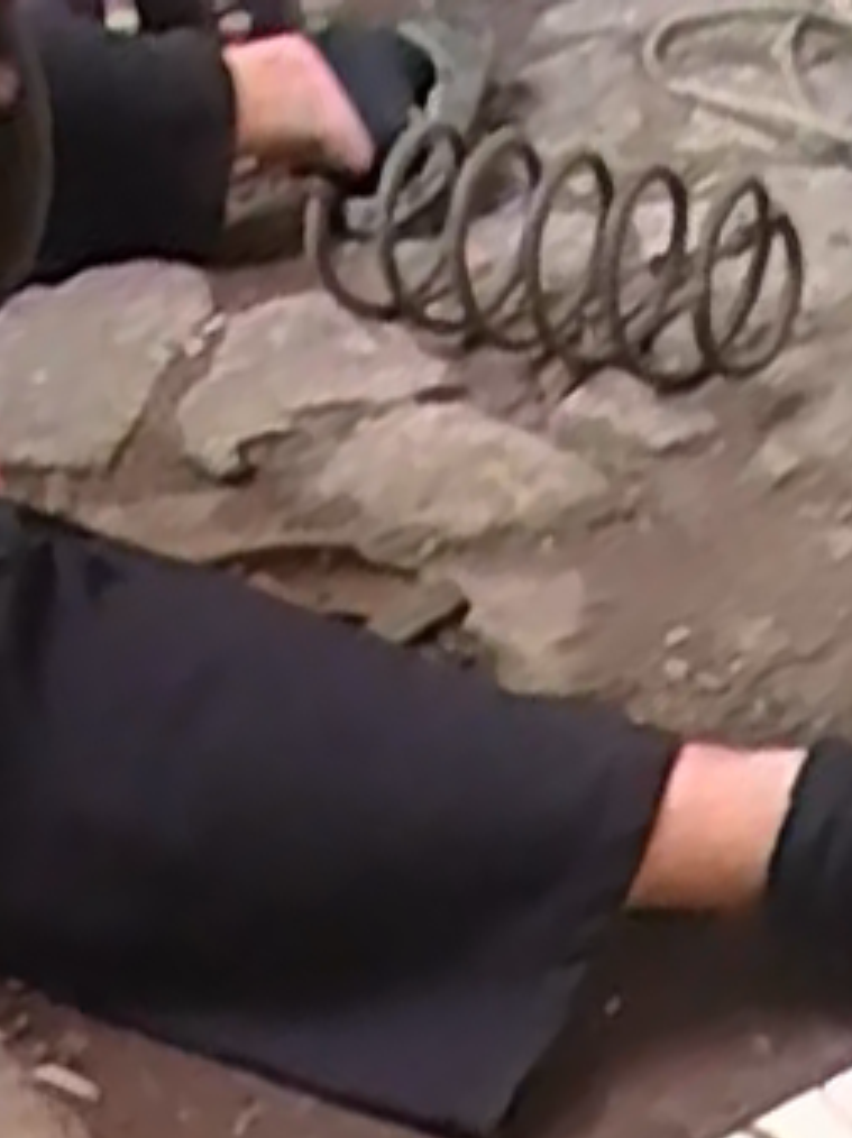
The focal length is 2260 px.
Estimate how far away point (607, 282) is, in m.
1.410
